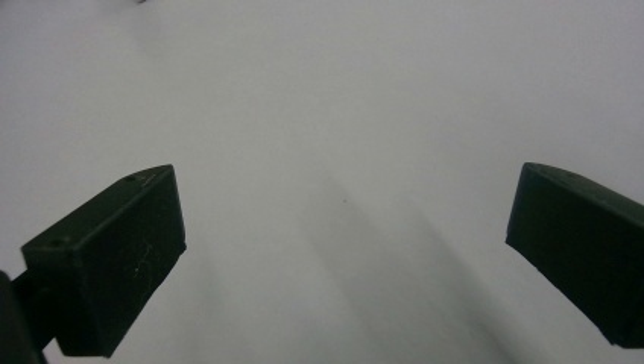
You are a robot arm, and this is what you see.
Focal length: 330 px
<question>How far is it from the surface at (336, 96) over to the surface at (365, 29) in centimetres?</question>
<answer>approx. 5.7 centimetres</answer>
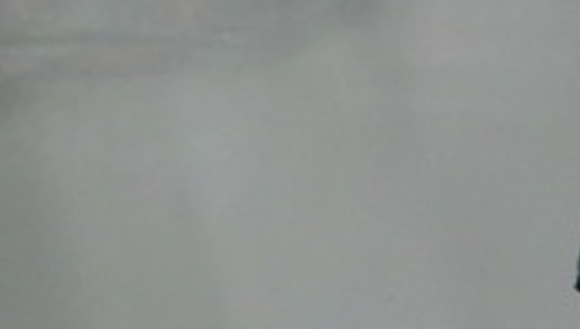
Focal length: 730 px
<question>How far is it from the surface at (142, 297) over to the surface at (377, 229) in centimetres?</question>
<answer>approx. 10.0 centimetres</answer>
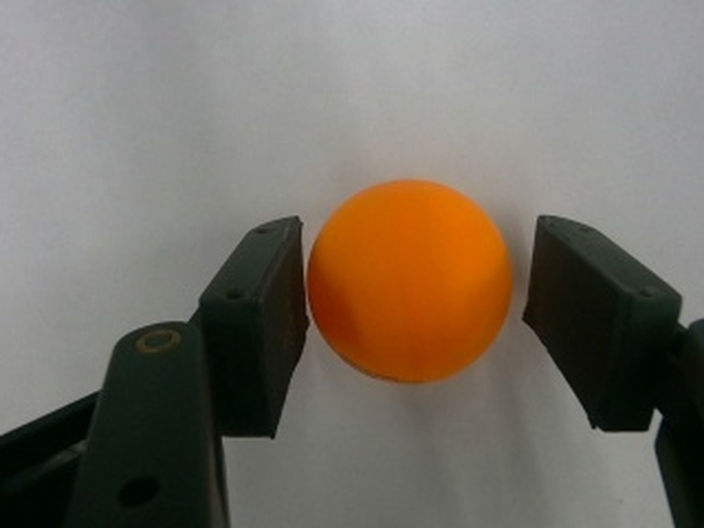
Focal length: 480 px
<question>How far is it from the surface at (227, 172) over to the surface at (210, 328) in centimetres?</question>
<answer>approx. 5.9 centimetres</answer>
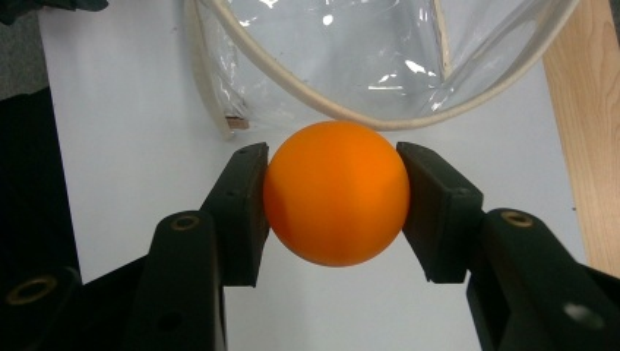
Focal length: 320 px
<question>How far is it from the surface at (85, 217) over to the surface at (300, 104) in centimetres?</question>
<answer>approx. 24.0 centimetres</answer>
